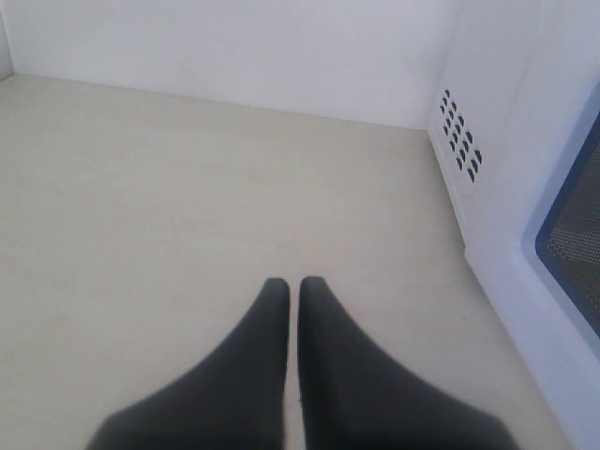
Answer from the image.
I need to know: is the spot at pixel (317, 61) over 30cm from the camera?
Yes.
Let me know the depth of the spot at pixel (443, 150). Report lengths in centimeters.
Roughly 55.2cm from the viewpoint.
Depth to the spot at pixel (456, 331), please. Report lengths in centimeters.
Roughly 35.7cm from the viewpoint.
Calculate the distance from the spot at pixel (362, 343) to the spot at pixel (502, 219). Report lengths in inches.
About 12.5in, straight-line.
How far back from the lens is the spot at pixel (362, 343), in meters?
It's about 0.084m away.
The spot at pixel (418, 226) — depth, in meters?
Around 0.473m.
